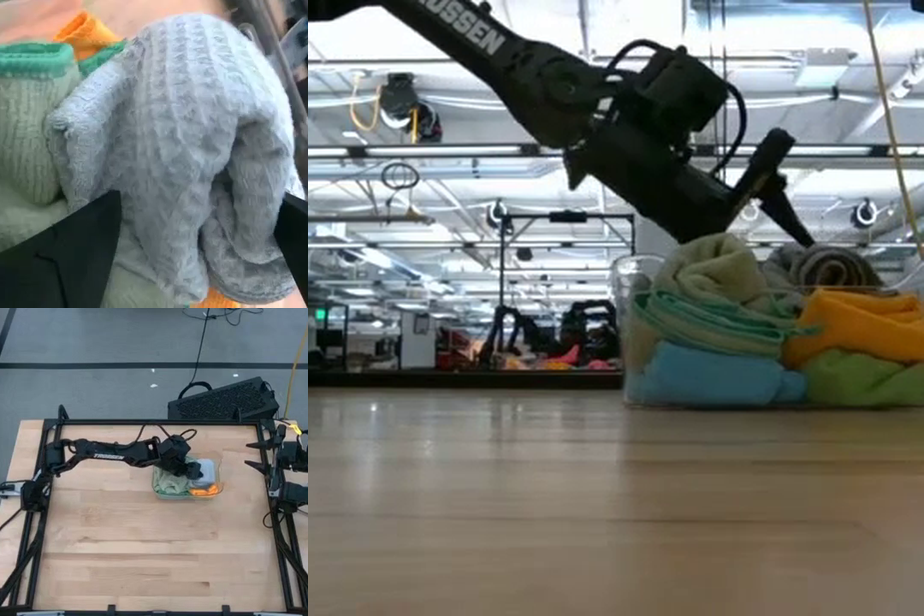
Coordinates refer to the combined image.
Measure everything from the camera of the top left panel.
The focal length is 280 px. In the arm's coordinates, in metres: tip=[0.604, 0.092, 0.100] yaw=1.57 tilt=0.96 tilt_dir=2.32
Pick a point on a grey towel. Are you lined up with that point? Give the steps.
Grey towel: at (186, 128)
Where the gripper would land if lowered straight down: (197, 204)
Error right in the picture ~ -0.030 m
Error up in the picture ~ 0.019 m
Picture right, in the arm's axes = (cos(yaw), sin(yaw)) = (cos(1.57), sin(1.57)) = (0.001, 1.000)
Picture up, in the arm's axes = (-sin(yaw), cos(yaw)) = (-1.000, 0.001)
Move = error right * picture right + error up * picture up = -0.030 * (0.001, 1.000) + 0.019 * (-1.000, 0.001) = (-0.019, -0.030) m
Goal = tip + move = (0.604, 0.092) + (-0.019, -0.030) = (0.585, 0.062) m
Distance to move = sqrt((-0.019)**2 + (-0.030)**2) = 0.036 m
Lined up (within 0.02 m)? 0.036 >= 0.02, so no
